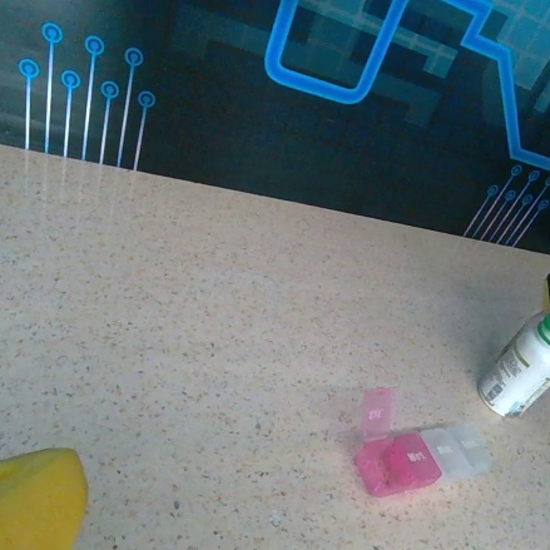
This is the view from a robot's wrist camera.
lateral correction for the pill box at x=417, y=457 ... right
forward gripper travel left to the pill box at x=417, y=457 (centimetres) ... 21.0
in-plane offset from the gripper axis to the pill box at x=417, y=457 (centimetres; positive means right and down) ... 7.2, 20.3
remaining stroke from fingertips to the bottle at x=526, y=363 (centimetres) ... 30.7
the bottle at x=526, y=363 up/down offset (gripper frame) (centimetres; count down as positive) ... 18.2
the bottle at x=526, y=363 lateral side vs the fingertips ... right
